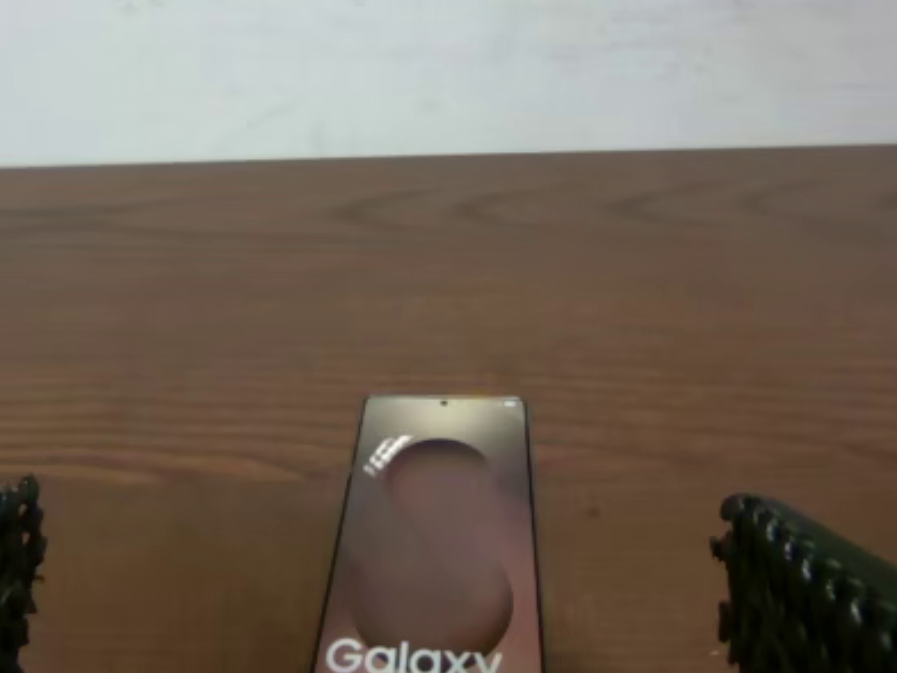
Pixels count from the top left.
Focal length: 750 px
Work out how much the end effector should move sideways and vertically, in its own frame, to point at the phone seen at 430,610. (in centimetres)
right 1.2 cm / down 14.5 cm

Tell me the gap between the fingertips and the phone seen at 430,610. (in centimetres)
approx. 18.1 cm

